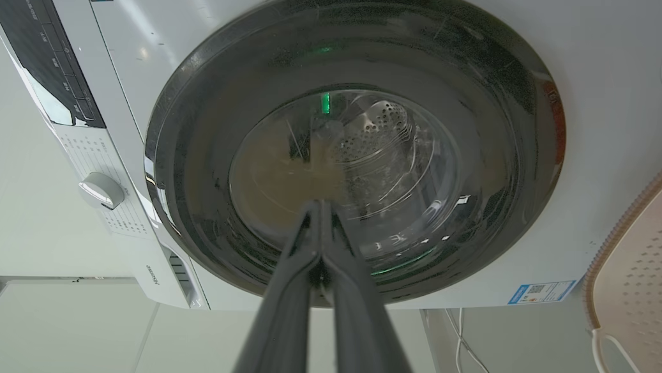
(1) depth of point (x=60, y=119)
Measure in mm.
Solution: 363 millimeters.
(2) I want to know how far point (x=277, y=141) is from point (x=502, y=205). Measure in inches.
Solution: 12.1 inches.
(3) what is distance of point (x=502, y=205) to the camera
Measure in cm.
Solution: 42.1 centimeters.
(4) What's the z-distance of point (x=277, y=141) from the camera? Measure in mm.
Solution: 406 millimeters.
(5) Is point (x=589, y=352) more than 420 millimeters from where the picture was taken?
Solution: Yes.
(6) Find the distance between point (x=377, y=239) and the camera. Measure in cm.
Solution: 52.8 centimeters.
